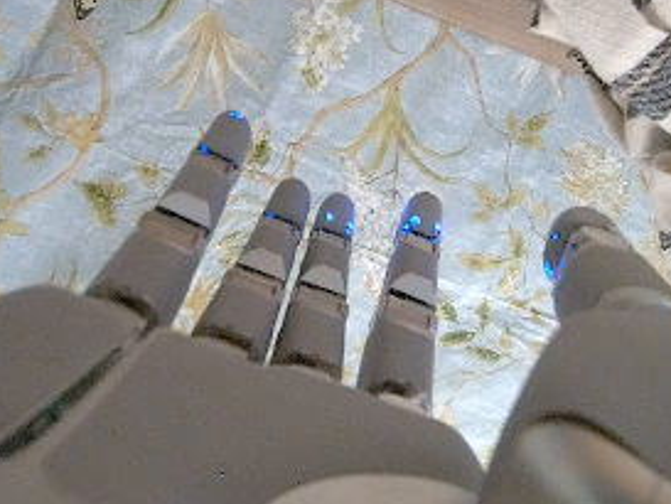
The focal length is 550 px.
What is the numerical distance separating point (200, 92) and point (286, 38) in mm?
106

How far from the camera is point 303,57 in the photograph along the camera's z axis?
1.906 feet

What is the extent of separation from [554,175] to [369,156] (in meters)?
0.209

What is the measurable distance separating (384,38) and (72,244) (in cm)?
39.2

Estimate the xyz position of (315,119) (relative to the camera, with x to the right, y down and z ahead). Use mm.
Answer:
(-20, -133, 587)

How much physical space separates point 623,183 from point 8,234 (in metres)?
0.675

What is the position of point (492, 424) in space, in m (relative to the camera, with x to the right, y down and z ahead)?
(0.181, 0.181, 0.624)

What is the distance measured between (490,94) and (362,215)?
0.187m

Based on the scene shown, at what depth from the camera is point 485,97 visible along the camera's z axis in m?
0.593

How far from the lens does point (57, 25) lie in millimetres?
571

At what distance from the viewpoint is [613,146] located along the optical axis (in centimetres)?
60.3

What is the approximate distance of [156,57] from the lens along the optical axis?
57.7 cm

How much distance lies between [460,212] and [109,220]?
0.381 meters

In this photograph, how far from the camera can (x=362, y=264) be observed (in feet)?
1.978

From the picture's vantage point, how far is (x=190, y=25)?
575mm

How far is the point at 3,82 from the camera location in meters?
0.576

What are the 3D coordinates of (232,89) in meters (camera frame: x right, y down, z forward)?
(-0.109, -0.160, 0.582)

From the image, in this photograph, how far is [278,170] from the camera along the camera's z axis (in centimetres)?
59.1
